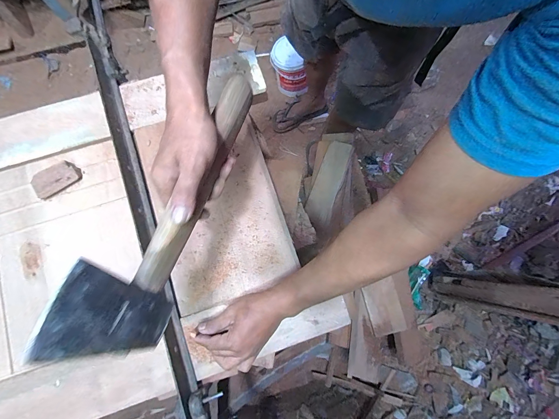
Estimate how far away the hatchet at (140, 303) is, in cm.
29.3
